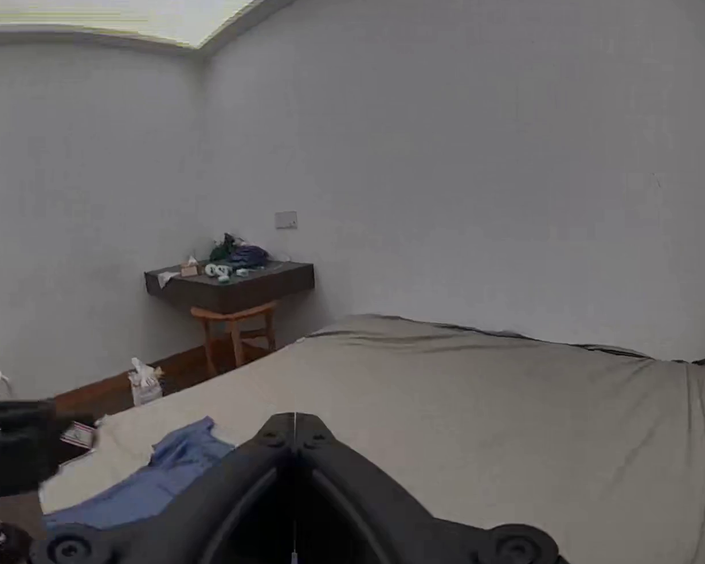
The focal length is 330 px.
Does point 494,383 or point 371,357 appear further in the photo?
point 371,357

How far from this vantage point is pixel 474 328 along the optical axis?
134.8cm

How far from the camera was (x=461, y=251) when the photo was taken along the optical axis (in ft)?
4.34

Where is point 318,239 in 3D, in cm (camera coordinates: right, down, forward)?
(-17.9, -22.5, 172.1)

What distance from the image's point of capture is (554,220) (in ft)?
3.56

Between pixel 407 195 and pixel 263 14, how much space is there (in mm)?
1481

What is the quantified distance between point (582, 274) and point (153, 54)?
109.57 inches

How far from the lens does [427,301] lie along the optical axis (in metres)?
1.45

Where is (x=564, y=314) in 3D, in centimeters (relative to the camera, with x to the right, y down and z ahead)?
(84.2, 12.2, 112.3)

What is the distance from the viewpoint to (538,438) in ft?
2.10

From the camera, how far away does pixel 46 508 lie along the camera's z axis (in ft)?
1.07

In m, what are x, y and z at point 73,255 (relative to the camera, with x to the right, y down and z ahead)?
(-1.594, -0.159, 1.397)

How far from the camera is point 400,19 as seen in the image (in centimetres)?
119.2

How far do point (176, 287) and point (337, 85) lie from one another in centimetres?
134.3

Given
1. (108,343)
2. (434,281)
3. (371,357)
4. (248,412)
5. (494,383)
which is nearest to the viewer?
(248,412)

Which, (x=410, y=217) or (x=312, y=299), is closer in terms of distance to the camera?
(x=410, y=217)

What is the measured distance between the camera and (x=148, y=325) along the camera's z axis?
1818 millimetres

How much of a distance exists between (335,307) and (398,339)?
549 millimetres

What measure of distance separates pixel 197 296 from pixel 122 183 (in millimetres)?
983

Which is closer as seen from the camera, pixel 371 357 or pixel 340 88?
pixel 371 357

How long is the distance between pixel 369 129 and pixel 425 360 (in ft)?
3.41

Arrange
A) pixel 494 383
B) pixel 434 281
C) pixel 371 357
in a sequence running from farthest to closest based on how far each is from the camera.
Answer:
pixel 434 281 → pixel 371 357 → pixel 494 383

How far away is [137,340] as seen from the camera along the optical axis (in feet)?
5.77
